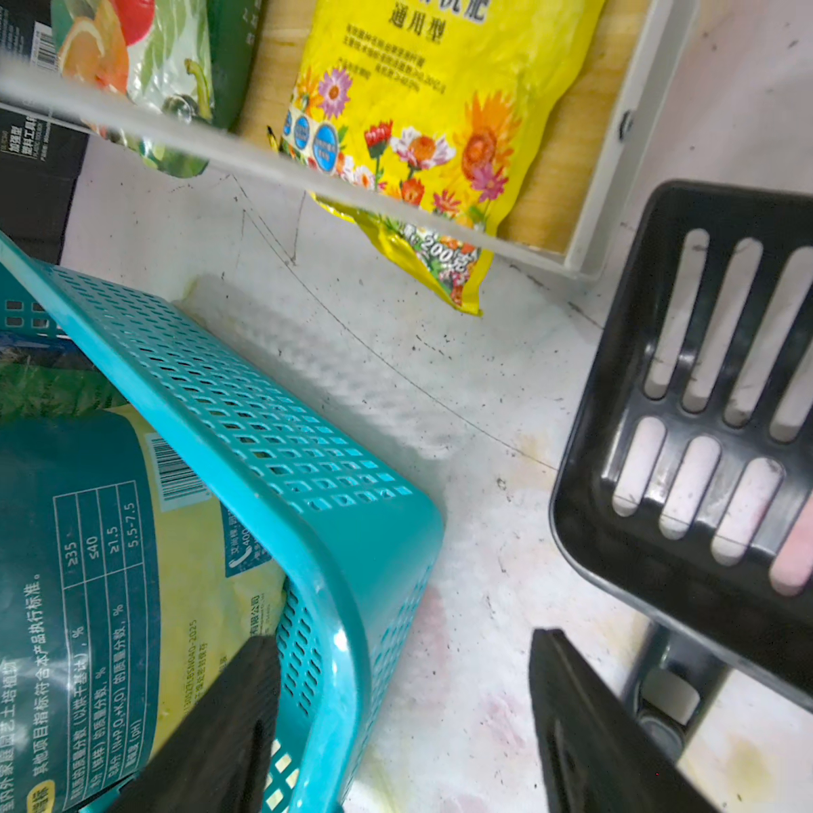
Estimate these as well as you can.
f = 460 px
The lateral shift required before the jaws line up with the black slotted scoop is 12 cm right.
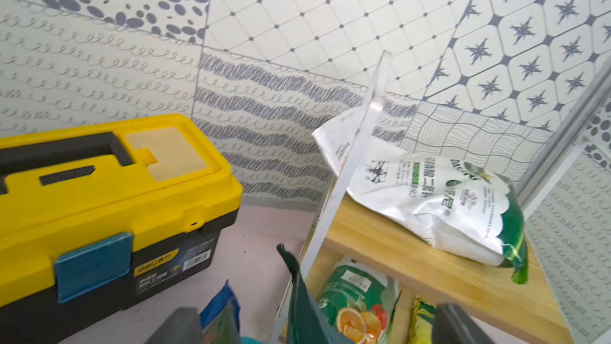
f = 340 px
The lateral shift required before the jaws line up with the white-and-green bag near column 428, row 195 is 13 cm right.
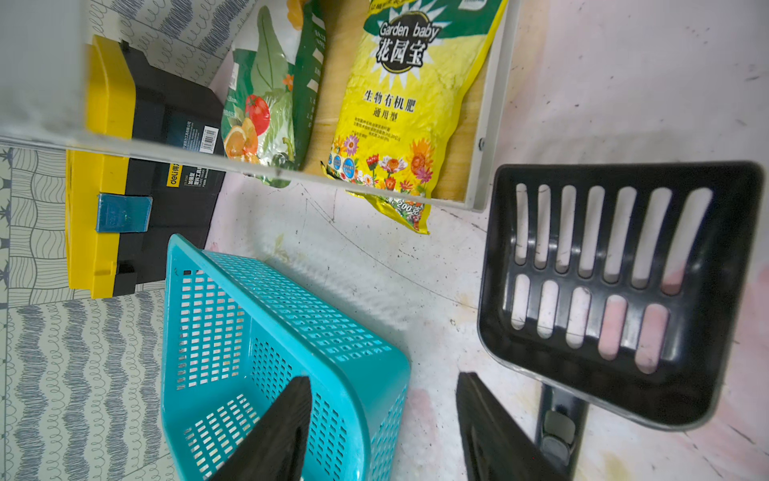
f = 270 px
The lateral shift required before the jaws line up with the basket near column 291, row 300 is 9 cm left.
